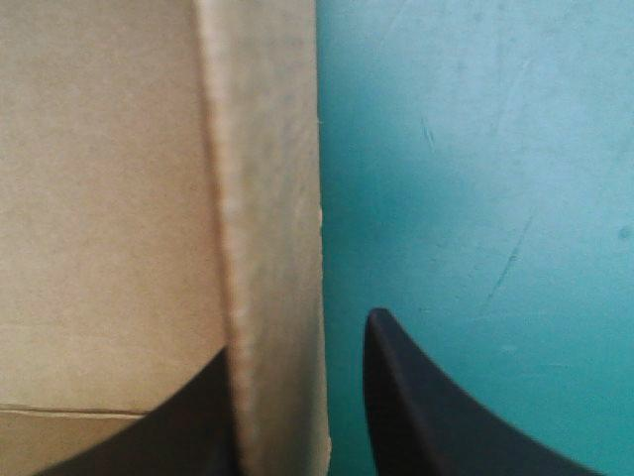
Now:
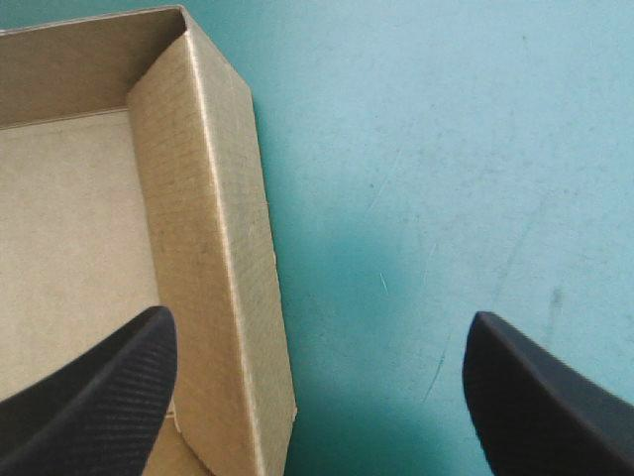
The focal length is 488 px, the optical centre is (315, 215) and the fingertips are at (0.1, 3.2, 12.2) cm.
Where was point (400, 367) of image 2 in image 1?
[447, 268]
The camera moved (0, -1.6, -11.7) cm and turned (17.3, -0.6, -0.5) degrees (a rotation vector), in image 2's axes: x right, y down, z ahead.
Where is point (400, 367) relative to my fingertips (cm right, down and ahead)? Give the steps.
Same point in image 1: (447, 268)
Lens distortion: small
Corrected for the turn = (447, 268) rotated by (-17.3, 0.6, 0.5) degrees = (463, 429)
Parallax in x = 463 - 400 = 63 px
Pixels from centre = 463 - 315 = 148 px
Depth = (focal length × move right - pixels from centre × move ahead) / parallax = (488 × 0 - 148 × (-11.7)) / 63 = (0 - (-1731.6)) / 63 = 1731.6 / 63 = 27.5 cm
Right of the camera = (x - centre x) × depth / focal length = (400 - 315) × 27.5 / 488 = 4.8 cm
Down from the camera = (y - centre y) × depth / focal length = (367 - 215) × 27.5 / 488 = 8.6 cm
From the fingertips = (right, down, depth) - fingertips = (4.8, 8.6, 27.5) - (0.1, 3.2, 12.2) = (4.7, 5.4, 15.3) cm
Would the fingertips close on that exact spot? no
